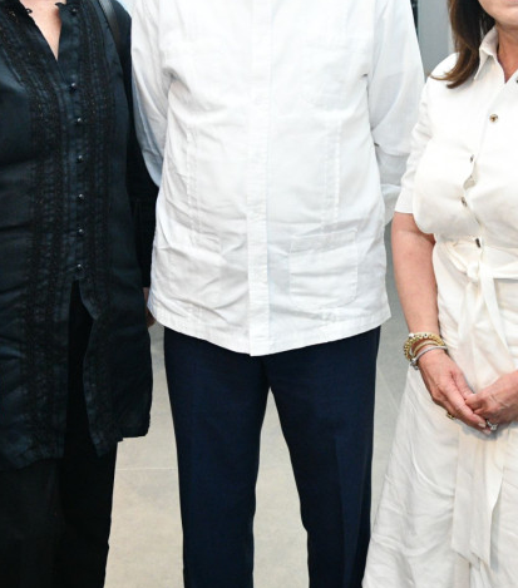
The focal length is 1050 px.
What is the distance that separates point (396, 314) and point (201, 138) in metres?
3.29

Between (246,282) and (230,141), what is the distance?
24cm

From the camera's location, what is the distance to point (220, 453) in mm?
1905

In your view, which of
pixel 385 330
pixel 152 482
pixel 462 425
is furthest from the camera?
pixel 385 330

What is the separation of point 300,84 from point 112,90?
0.32m

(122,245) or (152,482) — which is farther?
(152,482)

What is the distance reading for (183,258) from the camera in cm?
180

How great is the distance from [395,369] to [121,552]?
64.6 inches

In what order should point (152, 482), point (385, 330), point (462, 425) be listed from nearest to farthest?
point (462, 425), point (152, 482), point (385, 330)

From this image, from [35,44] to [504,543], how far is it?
1.05 metres

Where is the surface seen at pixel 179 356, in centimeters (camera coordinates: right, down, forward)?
(-14, 11, 187)

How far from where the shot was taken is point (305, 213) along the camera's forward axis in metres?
1.73

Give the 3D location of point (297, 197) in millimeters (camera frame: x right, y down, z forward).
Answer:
(64, -160, 1725)

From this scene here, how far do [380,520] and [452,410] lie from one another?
31 cm

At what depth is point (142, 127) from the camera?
190 cm

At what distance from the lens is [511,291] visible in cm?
154

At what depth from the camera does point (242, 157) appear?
1708mm

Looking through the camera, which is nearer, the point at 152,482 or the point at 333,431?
the point at 333,431

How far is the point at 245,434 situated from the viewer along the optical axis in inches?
74.8

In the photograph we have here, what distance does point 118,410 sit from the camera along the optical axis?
185 centimetres

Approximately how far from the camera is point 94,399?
1.79 metres

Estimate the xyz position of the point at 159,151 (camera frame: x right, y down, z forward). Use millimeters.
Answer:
(-184, -266, 1931)

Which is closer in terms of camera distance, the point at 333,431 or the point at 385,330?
the point at 333,431
